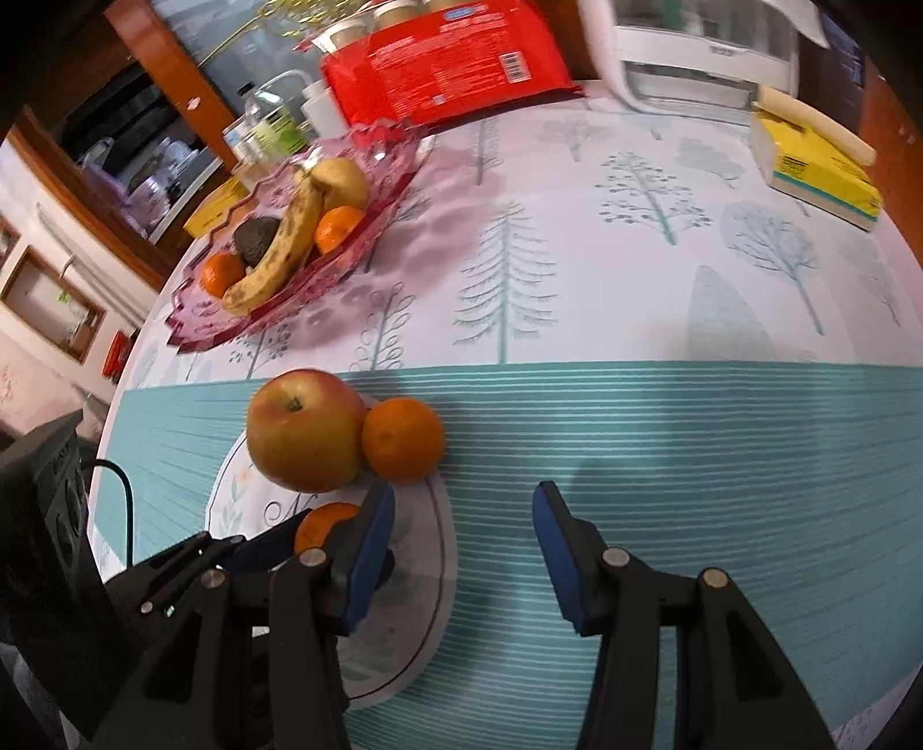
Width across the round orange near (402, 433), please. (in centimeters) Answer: 3.8cm
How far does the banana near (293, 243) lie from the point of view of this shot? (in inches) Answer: 8.3in
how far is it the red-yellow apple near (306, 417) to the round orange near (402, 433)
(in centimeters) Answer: 4.4cm
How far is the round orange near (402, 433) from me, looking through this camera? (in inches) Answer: 5.9in
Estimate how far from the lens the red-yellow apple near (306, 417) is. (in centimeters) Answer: 14.6cm
